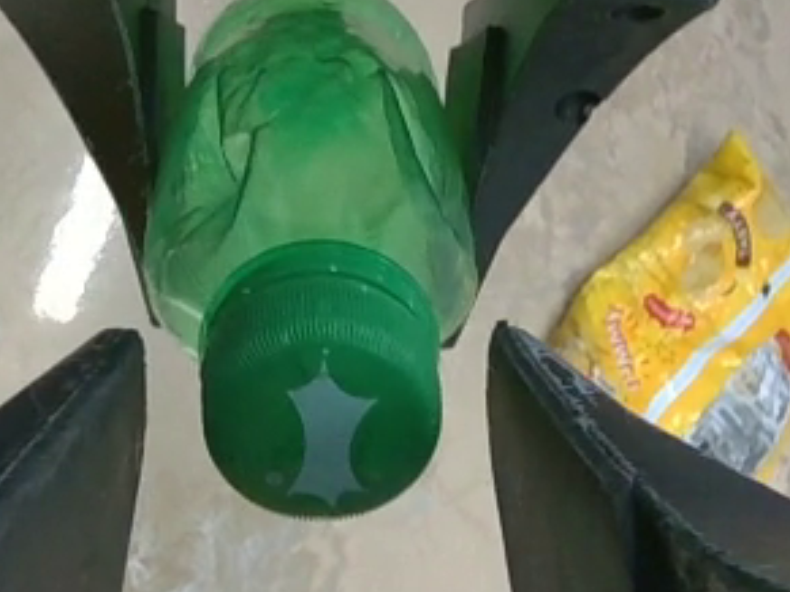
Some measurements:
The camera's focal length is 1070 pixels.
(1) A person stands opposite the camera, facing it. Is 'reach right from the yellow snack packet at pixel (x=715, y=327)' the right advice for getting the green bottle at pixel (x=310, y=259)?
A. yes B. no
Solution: A
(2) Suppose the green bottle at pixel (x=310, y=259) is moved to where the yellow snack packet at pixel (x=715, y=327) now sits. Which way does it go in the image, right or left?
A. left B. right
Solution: B
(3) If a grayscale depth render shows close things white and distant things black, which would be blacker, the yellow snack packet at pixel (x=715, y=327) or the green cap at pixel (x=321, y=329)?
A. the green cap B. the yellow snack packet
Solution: B
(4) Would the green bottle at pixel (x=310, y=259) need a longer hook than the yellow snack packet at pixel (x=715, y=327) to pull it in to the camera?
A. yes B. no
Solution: B
